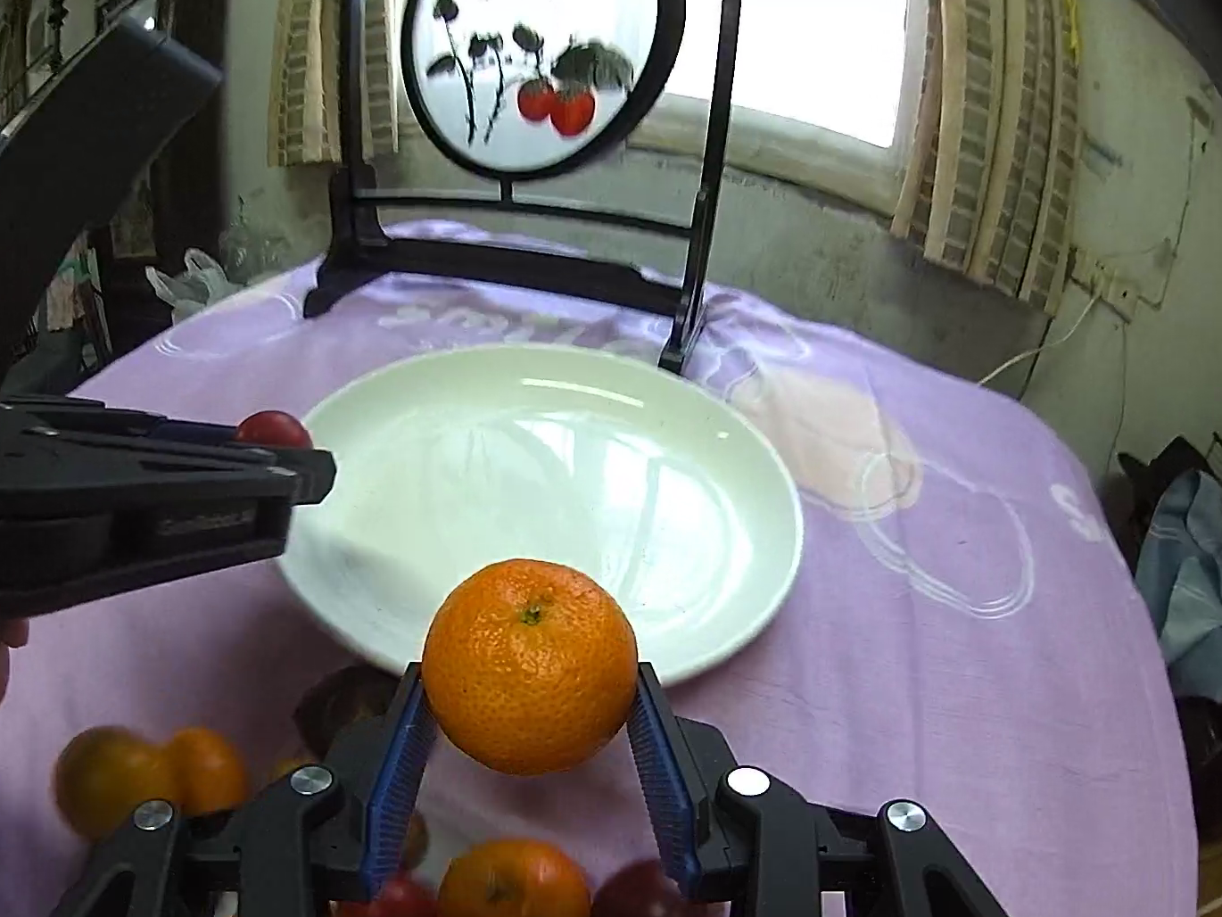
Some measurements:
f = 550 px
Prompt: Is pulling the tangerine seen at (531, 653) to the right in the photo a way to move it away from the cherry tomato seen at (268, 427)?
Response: Yes.

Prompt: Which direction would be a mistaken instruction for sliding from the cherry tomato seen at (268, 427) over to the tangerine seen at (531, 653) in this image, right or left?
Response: Left.

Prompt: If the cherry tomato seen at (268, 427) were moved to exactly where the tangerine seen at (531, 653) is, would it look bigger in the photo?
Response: Yes.

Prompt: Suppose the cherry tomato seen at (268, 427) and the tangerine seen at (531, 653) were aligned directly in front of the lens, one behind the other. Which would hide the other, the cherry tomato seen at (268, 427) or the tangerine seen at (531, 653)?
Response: The tangerine.

